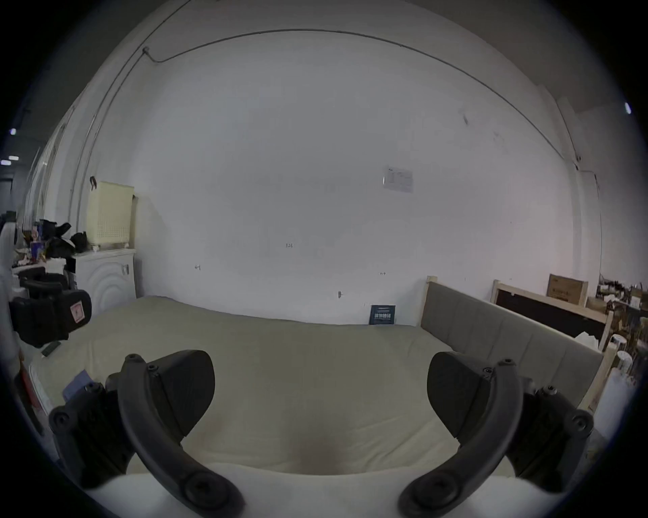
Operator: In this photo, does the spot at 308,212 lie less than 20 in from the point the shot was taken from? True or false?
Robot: False
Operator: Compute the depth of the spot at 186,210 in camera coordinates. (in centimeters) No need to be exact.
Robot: Approx. 110 cm
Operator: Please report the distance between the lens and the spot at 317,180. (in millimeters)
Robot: Approx. 1133 mm
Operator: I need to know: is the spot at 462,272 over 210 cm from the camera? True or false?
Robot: False
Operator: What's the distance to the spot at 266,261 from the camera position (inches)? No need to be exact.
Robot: Approx. 46 in
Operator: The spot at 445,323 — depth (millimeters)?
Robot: Approx. 886 mm
